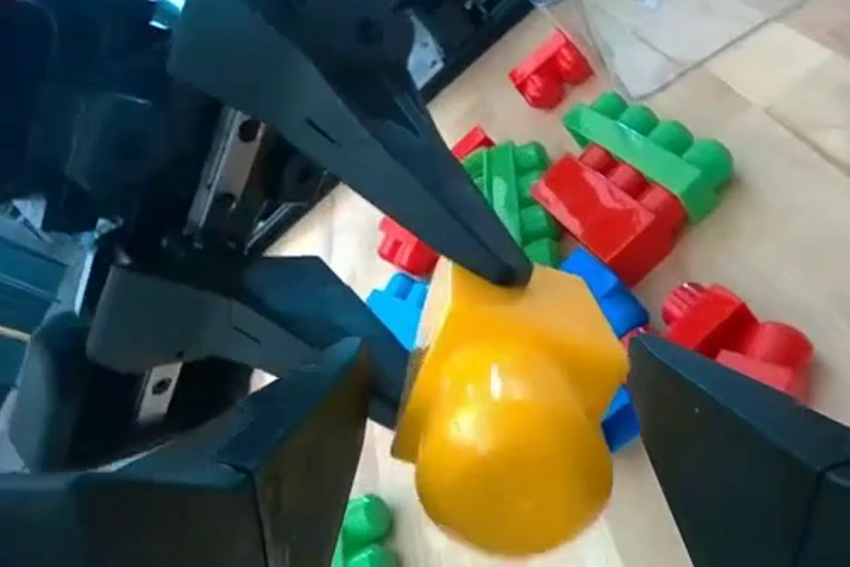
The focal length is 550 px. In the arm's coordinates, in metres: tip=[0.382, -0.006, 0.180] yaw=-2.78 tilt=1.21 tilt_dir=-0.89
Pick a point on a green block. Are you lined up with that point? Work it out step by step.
Green block: at (505, 168)
Going straight down, the gripper lands at: (505, 363)
Gap right in the image ≈ -0.081 m
Gap up in the image ≈ 0.272 m
Image right, in the arm's axes = (cos(yaw), sin(yaw)) = (cos(-2.78), sin(-2.78)) = (-0.935, -0.354)
Image up, in the arm's axes = (-sin(yaw), cos(yaw)) = (0.354, -0.935)
Move = gap right * image right + gap up * image up = -0.081 * (-0.935, -0.354) + 0.272 * (0.354, -0.935) = (0.172, -0.226) m
New position = tip + move = (0.382, -0.006) + (0.172, -0.226) = (0.554, -0.232) m
Distance to move = sqrt(0.172^2 + (-0.226)^2) = 0.284 m
Lined up (within 0.02 m)? 0.284 >= 0.02, so no
